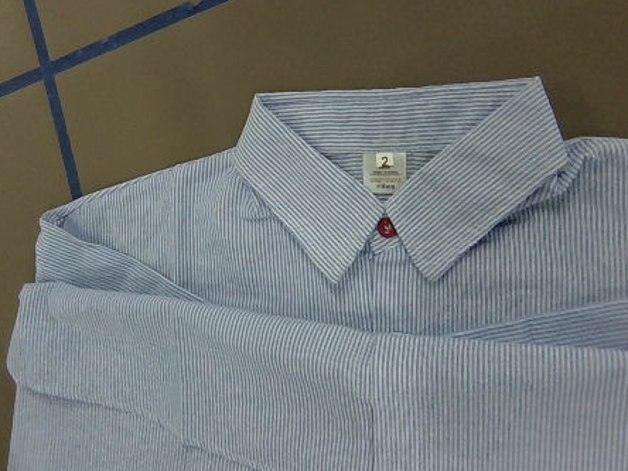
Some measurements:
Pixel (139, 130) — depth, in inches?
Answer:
16.8 inches
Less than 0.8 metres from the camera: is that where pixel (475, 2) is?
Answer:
Yes
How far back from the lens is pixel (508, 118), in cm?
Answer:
33.3 centimetres
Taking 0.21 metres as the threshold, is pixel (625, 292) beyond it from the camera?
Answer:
Yes
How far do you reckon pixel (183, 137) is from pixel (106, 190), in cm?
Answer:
6.5 centimetres
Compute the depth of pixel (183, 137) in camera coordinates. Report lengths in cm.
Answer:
41.8 centimetres
